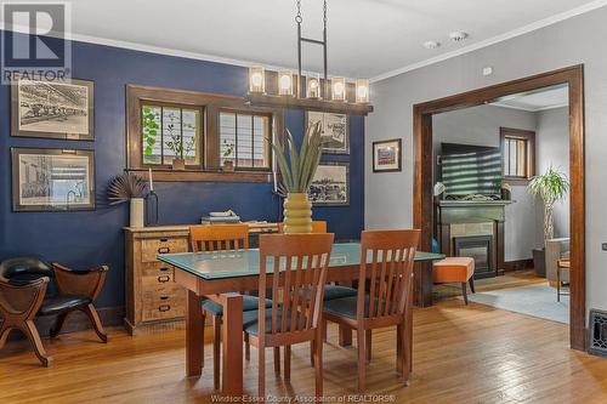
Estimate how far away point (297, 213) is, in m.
3.139
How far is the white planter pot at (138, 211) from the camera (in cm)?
435.5
